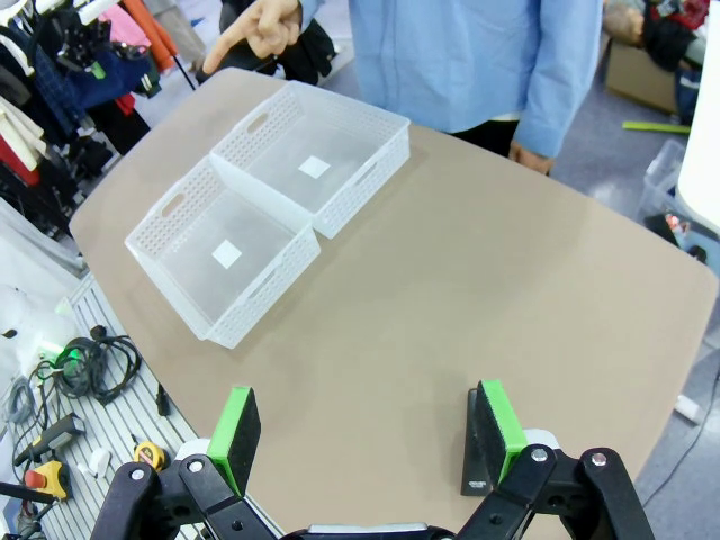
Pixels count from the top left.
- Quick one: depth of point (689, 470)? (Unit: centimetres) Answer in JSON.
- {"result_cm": 92.5}
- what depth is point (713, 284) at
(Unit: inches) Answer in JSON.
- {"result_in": 15.9}
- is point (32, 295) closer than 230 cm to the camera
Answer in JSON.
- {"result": true}
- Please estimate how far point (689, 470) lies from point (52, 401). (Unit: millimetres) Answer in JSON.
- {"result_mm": 1875}
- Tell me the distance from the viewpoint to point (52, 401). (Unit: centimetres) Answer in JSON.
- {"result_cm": 74.8}
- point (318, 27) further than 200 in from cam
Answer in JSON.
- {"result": false}
